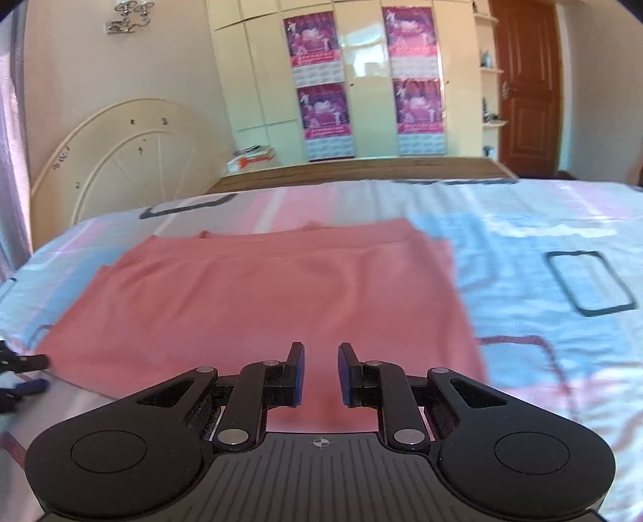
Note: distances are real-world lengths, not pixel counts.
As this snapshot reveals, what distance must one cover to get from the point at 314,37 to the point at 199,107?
100.4cm

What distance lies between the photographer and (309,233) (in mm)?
399

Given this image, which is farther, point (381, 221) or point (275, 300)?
point (381, 221)

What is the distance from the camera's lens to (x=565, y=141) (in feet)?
7.161

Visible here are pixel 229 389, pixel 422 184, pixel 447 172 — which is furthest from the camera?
pixel 447 172

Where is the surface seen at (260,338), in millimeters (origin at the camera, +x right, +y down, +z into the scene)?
(-56, 55, 267)

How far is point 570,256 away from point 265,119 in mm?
2399

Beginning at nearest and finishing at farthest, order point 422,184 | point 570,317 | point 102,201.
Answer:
point 570,317, point 422,184, point 102,201

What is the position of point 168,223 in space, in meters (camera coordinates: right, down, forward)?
(-0.300, -0.107, 0.531)

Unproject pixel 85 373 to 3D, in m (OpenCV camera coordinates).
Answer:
(-0.265, 0.107, 0.248)

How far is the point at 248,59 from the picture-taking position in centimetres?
185.7

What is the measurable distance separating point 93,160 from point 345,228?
3.915 feet

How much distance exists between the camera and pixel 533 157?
241.1cm

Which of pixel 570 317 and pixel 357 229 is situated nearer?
pixel 570 317

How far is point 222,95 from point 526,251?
2473mm

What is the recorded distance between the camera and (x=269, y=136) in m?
2.263

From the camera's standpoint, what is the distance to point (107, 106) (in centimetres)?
95.7

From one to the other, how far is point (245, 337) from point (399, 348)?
138mm

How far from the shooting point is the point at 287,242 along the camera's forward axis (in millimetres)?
391

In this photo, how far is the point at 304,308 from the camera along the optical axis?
0.289 metres

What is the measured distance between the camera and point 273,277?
33.8 centimetres

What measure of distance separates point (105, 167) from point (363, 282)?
1.294 meters

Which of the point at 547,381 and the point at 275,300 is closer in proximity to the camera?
the point at 547,381
